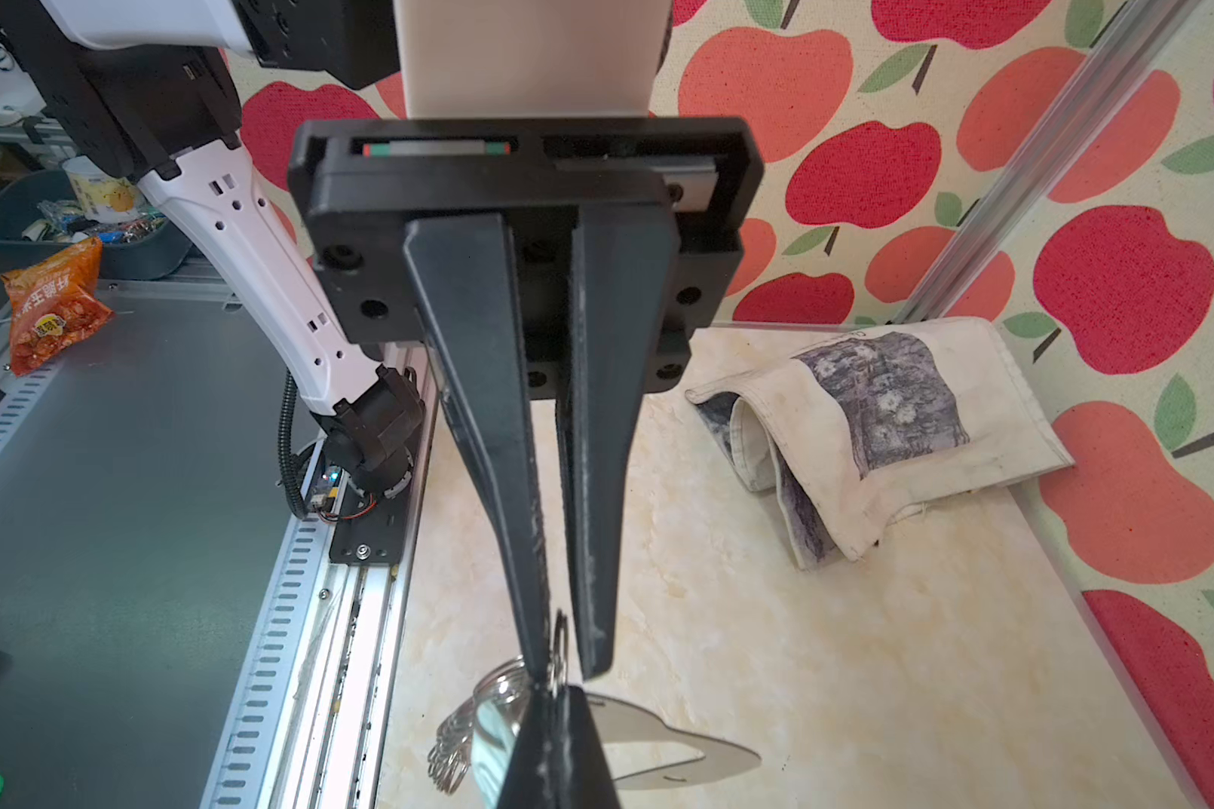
Check the length of the cloth at (896, 417). (Unit: inches) Digits only.
13.8
